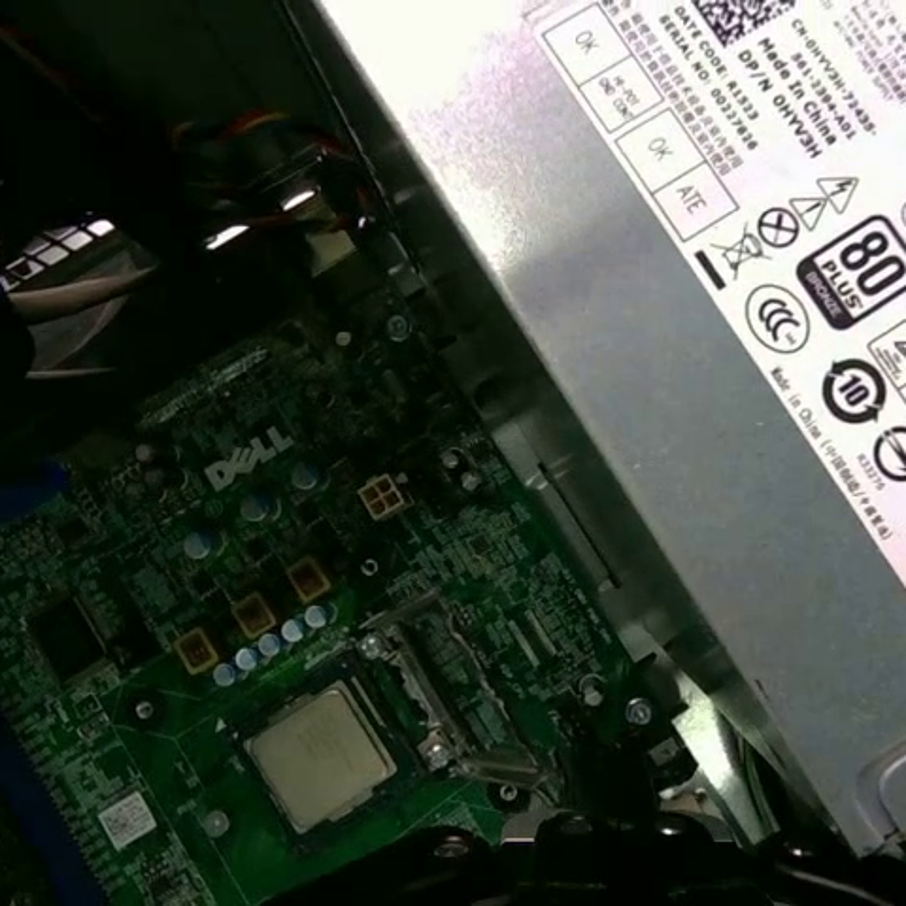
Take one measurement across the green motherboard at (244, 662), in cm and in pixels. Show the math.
Actual span ≈ 15.8 cm
Opposite edges: (44, 781), (525, 497)
Apparent span = √((525 - 44)² + (781 - 497)²) = 559 px
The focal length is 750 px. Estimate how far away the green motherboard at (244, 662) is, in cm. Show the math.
Distance = focal length · actual span / apparent span = 750 · 15.8 / 559 = 21.2 cm
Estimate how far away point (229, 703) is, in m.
0.21
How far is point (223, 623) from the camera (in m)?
0.21
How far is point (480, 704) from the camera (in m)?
0.21
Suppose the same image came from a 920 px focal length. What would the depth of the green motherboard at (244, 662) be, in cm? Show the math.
Distance = focal length · actual span / apparent span = 920 · 15.8 / 559 = 26.0 cm
